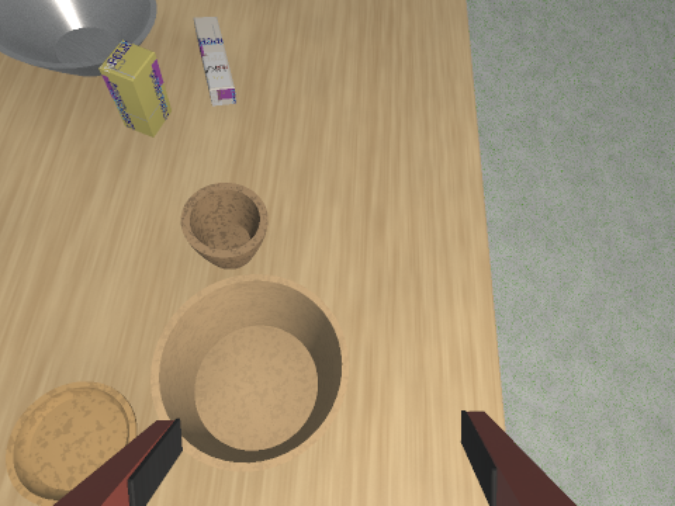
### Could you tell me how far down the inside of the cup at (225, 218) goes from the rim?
Around 31 mm

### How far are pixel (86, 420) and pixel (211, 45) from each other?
Around 251 mm

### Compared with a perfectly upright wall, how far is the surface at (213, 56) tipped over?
Around 90°

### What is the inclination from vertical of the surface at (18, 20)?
Around 39°

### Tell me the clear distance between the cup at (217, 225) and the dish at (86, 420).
Around 79 mm

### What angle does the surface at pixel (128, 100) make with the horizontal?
Around 90°

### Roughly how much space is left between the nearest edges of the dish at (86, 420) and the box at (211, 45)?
Around 193 mm

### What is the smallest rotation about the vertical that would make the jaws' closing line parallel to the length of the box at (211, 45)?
Around 75°

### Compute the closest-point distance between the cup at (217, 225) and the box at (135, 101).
Around 72 mm

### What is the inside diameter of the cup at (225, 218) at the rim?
Around 37 mm

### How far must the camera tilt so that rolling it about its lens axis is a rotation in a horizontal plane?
Around 24°

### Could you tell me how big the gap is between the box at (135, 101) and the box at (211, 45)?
Around 27 mm

